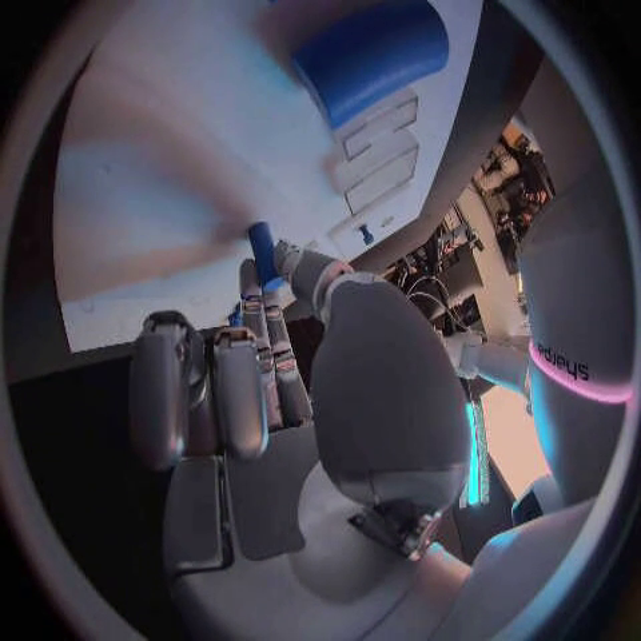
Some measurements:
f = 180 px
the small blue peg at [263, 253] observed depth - 5 inches
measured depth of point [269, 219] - 5 inches
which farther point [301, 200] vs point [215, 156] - point [301, 200]
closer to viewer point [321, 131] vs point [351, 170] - point [321, 131]
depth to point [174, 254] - 4 inches
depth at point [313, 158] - 4 inches
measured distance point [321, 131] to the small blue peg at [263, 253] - 3 inches
